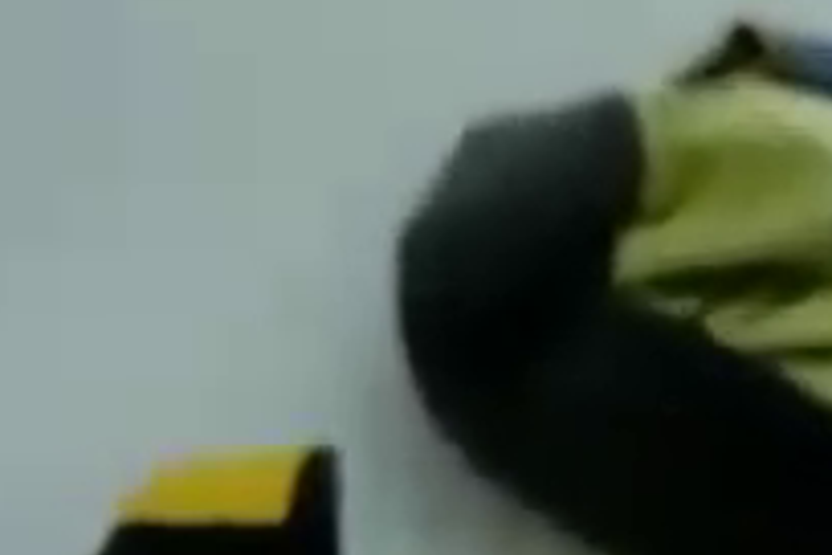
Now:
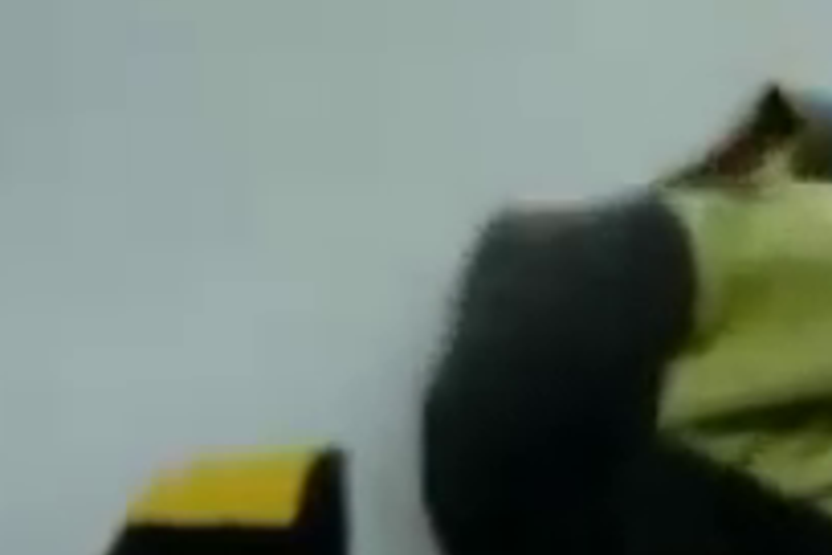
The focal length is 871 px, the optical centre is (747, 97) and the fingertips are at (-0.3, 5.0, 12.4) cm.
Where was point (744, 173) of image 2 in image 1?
[702, 83]
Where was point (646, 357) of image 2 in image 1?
[601, 224]
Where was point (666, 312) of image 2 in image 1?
[619, 183]
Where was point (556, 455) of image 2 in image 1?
[519, 308]
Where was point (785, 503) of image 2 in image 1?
[731, 360]
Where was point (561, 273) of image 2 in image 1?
[526, 155]
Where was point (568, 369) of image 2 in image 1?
[531, 231]
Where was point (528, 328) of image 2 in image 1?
[496, 186]
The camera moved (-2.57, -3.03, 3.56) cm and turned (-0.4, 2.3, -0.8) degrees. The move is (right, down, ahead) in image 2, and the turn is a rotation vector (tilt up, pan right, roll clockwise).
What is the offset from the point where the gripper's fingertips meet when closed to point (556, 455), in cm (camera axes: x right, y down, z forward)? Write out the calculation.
Match in image 1: (519, 308)
Lens distortion: too large to triangulate
Estimated depth ≈ 16.6 cm
Right of the camera ≈ -3.9 cm
Down from the camera ≈ 7.4 cm
From the fingertips = (right, down, depth) - fingertips = (-3.9, 7.4, 16.6) - (-0.3, 5.0, 12.4) = (-3.6, 2.4, 4.2) cm
Between the fingers? no
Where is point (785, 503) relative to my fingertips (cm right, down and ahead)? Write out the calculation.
Match in image 1: (731, 360)
Lens distortion: too large to triangulate
Estimated depth ≈ 19.2 cm
Right of the camera ≈ 0.9 cm
Down from the camera ≈ 9.7 cm
From the fingertips = (right, down, depth) - fingertips = (0.9, 9.7, 19.2) - (-0.3, 5.0, 12.4) = (1.2, 4.7, 6.8) cm
Between the fingers? no
